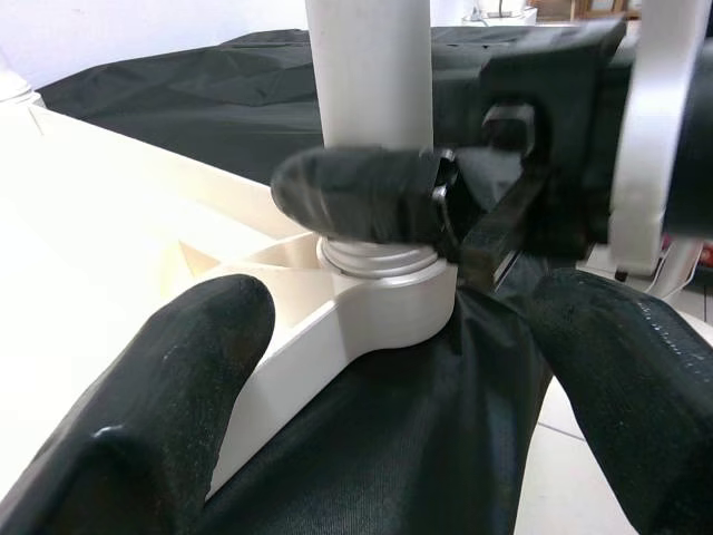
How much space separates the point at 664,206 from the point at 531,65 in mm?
48

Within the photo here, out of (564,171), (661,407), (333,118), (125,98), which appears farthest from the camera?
(125,98)

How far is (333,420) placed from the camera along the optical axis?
0.15m

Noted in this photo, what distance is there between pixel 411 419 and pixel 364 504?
3.7 centimetres

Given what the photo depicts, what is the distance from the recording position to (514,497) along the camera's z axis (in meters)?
0.16

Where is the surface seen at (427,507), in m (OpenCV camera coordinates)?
(0.020, 0.074, 0.135)

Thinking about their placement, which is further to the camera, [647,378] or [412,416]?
[412,416]

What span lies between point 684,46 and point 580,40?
2.5cm

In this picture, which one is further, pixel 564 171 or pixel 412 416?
pixel 412 416

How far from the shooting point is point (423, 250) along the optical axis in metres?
0.16

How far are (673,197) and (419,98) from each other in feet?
0.26

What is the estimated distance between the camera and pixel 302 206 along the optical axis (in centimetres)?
15.8

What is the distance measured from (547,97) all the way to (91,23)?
63.9cm

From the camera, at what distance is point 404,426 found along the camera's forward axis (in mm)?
156

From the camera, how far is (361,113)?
147mm

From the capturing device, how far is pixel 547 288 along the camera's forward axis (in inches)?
3.52

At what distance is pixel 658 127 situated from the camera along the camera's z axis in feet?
0.30

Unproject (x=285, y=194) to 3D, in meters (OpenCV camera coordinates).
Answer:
(-0.027, -0.025, 0.160)

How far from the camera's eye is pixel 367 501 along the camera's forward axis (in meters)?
0.13

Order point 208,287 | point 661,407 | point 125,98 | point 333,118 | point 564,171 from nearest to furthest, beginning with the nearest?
point 661,407 < point 208,287 < point 564,171 < point 333,118 < point 125,98

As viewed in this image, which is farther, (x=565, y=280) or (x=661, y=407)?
(x=565, y=280)

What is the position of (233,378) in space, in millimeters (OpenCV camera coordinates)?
(-22, 20, 78)

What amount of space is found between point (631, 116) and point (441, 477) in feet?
0.38
